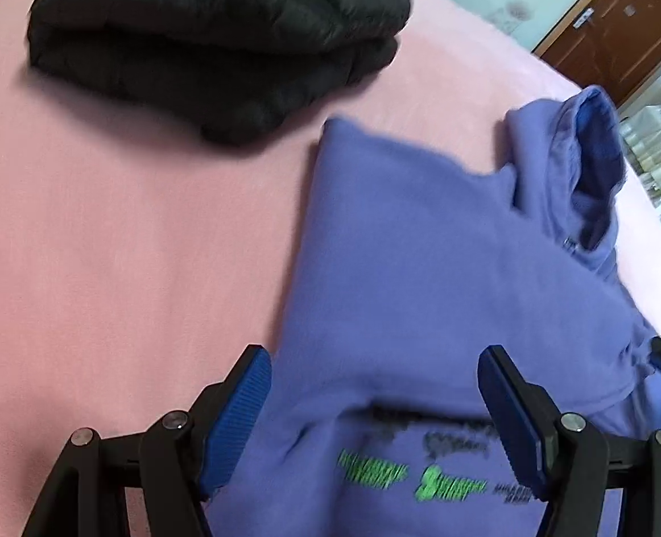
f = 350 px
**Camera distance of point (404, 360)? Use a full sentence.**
Seen from the camera, point (404, 360) lies at a depth of 16.6cm.

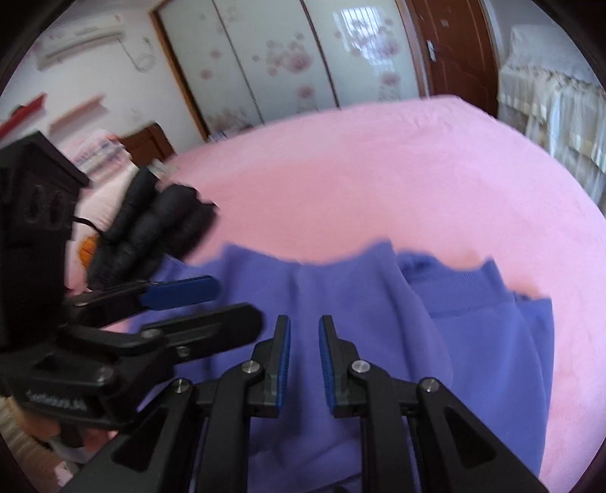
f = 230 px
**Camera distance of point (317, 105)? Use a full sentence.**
Seen from the camera, point (317, 105) lies at a depth of 160.9cm.

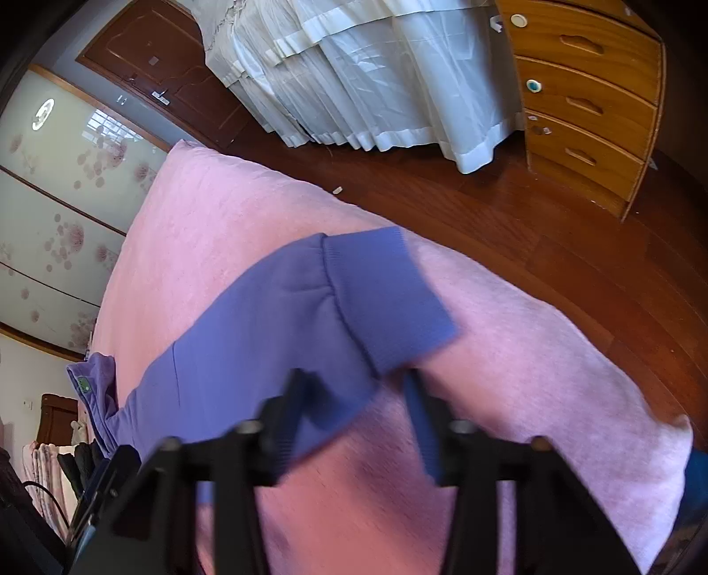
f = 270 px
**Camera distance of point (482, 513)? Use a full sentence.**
Seen from the camera, point (482, 513) lies at a depth of 4.3cm.

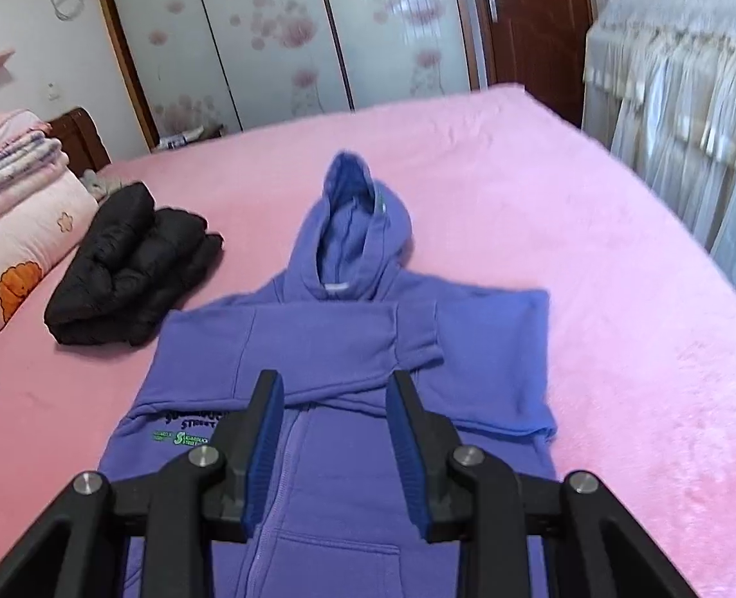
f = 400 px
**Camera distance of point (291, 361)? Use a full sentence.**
Seen from the camera, point (291, 361) lies at a depth of 45.1cm.

